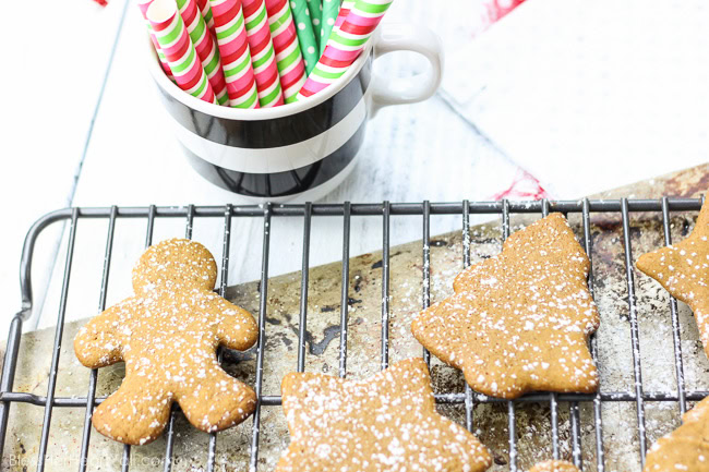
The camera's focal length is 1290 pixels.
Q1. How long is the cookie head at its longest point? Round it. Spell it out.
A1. three centimetres

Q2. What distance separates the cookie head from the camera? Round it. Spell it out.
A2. fifty-two centimetres

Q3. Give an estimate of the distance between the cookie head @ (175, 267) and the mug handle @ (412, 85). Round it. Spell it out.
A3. twelve centimetres

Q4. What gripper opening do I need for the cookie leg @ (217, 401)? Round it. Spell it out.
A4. three centimetres

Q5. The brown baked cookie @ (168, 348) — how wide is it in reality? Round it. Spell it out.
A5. eight centimetres

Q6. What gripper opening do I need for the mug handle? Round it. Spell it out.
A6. three centimetres

